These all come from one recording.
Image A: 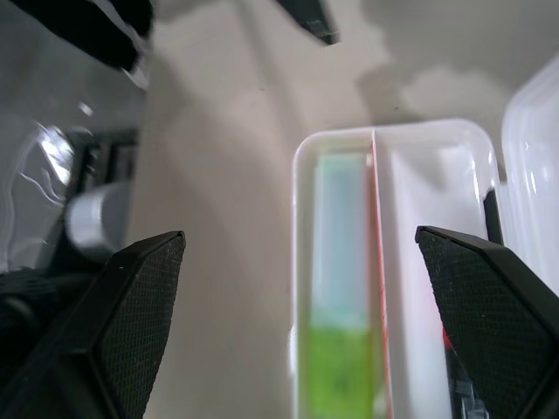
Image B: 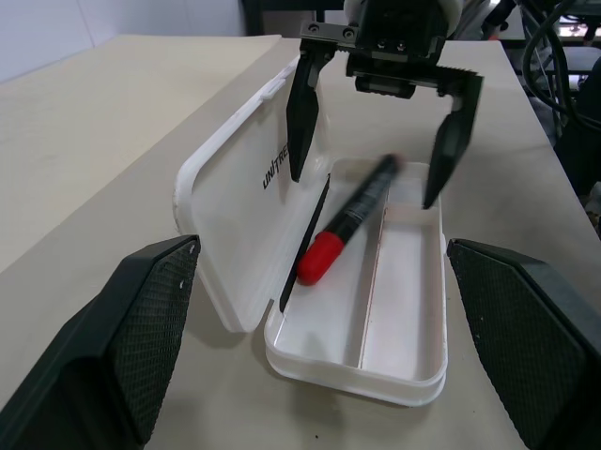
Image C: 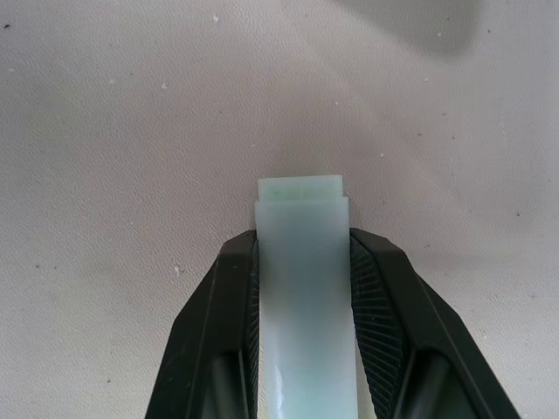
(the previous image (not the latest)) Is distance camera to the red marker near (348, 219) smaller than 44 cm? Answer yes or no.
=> yes
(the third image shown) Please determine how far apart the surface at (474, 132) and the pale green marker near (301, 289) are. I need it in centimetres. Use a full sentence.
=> The pale green marker near (301, 289) lies at a distance from the surface at (474, 132) of about 7.1 cm.
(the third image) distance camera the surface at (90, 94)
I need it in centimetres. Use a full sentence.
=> The distance between the camera and the surface at (90, 94) comes out to 9.4 cm.
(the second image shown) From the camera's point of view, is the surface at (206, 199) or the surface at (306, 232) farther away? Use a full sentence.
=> Between the surface at (306, 232) and the surface at (206, 199), the one lying at greater depth is the surface at (306, 232).
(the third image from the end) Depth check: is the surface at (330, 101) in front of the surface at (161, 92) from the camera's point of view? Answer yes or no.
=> yes
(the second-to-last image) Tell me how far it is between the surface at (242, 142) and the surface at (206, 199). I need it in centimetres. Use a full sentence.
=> Between the surface at (242, 142) and the surface at (206, 199), the distance is 4.0 cm.
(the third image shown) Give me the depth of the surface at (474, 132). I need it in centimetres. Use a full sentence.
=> The photo places the surface at (474, 132) at a depth of 10.4 cm.
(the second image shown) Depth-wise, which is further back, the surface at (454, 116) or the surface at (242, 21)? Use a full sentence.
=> Of the pair the surface at (454, 116) and the surface at (242, 21), the one farther out is the surface at (242, 21).
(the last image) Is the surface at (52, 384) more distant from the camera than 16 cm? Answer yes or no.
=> no
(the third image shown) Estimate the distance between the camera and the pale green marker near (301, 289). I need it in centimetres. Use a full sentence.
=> The camera is separated from the pale green marker near (301, 289) by 8.6 cm.
